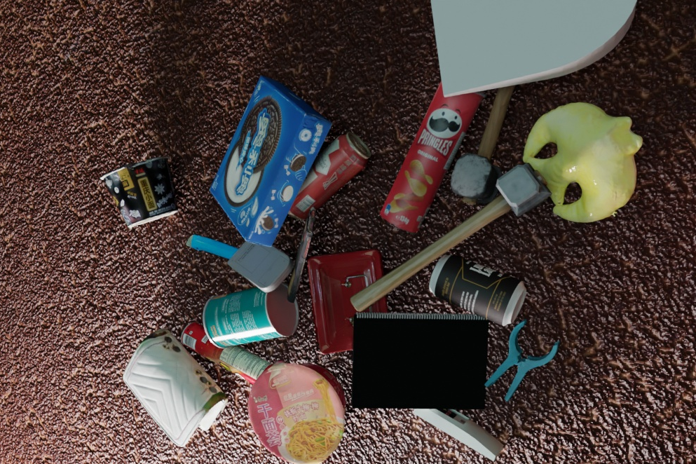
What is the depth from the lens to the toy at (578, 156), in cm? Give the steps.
Edges: (582, 102), (582, 222)
Actual size across the line of sight ≈ 16.4 cm
Size in pixels = 222 - 102 = 120 px
Focal length ≈ 640 px
Depth = focal length * actual size / size in pixels = 640 * 16.4 / 120 = 87.5 cm
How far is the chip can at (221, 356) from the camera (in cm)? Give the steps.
Edges: (184, 329), (261, 373)
Actual size across the line of sight ≈ 17.1 cm
Size in pixels = sqrt((261 - 184)^2 + (373 - 329)^2) = 89 px
Depth = focal length * actual size / size in pixels = 640 * 17.1 / 89 = 123.0 cm
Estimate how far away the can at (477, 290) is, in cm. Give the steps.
Edges: (433, 270), (521, 306)
Actual size across the line of sight ≈ 14.4 cm
Size in pixels = sqrt((521 - 433)^2 + (306 - 270)^2) = 95 px
Depth = focal length * actual size / size in pixels = 640 * 14.4 / 95 = 97.0 cm
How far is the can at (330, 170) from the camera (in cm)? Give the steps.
Edges: (288, 214), (366, 145)
Actual size across the line of sight ≈ 17.6 cm
Size in pixels = sqrt((366 - 288)^2 + (214 - 145)^2) = 104 px
Depth = focal length * actual size / size in pixels = 640 * 17.6 / 104 = 108.3 cm
